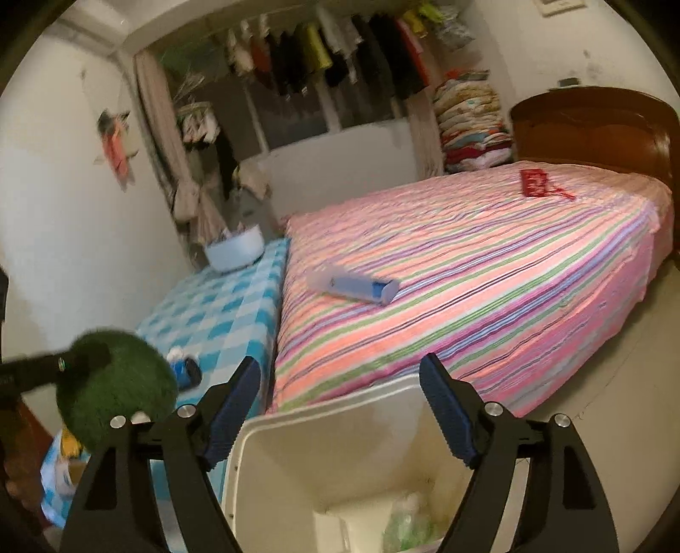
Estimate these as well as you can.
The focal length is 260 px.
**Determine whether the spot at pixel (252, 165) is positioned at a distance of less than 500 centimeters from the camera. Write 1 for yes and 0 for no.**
1

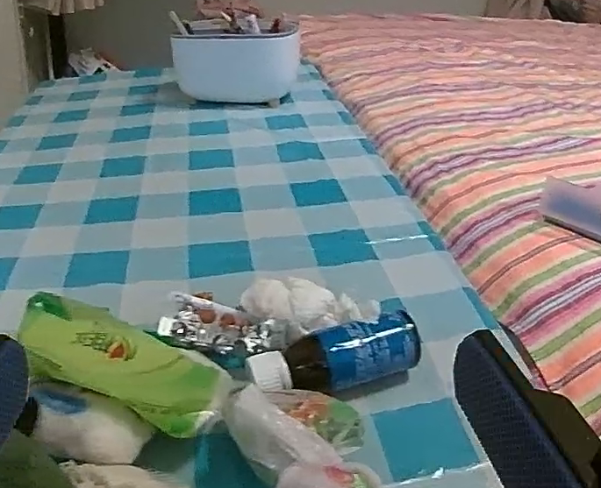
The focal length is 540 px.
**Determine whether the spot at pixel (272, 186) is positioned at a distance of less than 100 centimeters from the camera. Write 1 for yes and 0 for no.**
1

